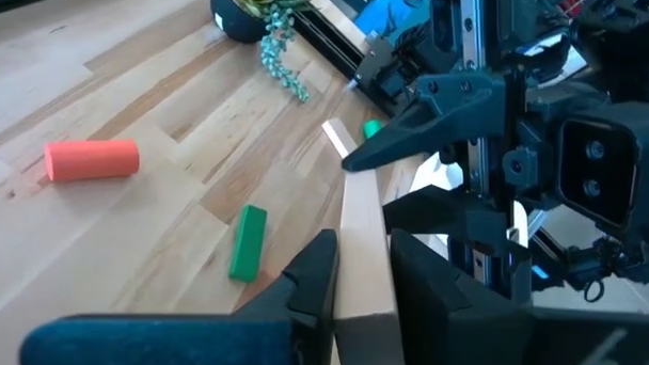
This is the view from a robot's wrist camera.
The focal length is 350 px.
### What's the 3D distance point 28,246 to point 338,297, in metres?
roughly 0.277 m

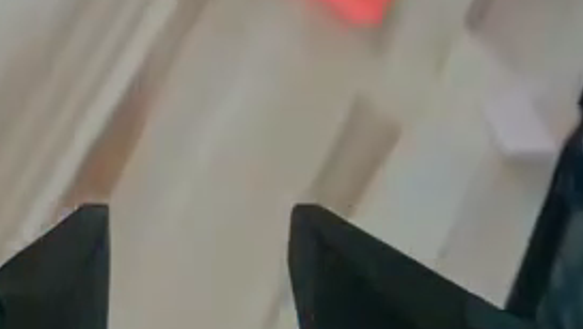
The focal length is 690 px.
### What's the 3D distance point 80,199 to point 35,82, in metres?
roughly 0.047 m

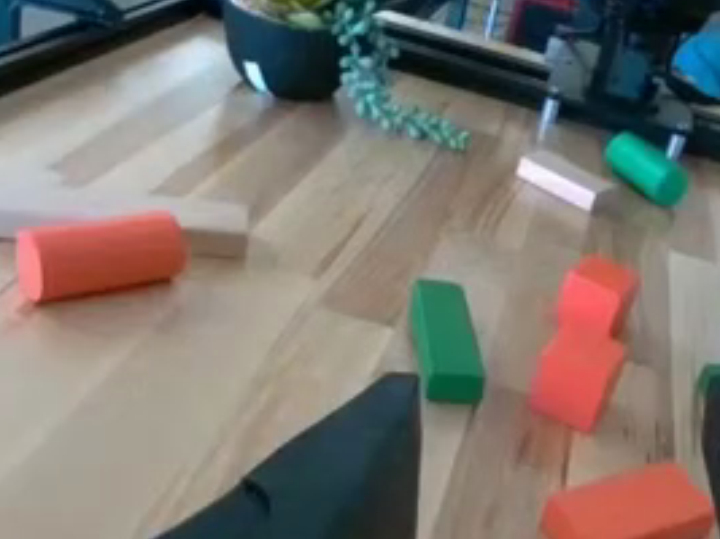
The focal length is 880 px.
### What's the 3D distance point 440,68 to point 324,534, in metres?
roughly 0.713 m

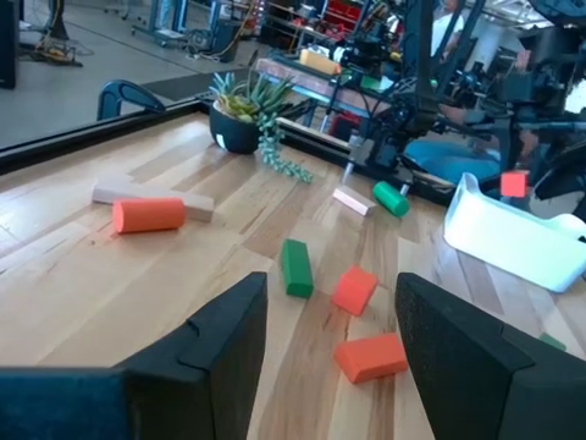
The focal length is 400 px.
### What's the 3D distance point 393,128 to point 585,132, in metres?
roughly 0.293 m

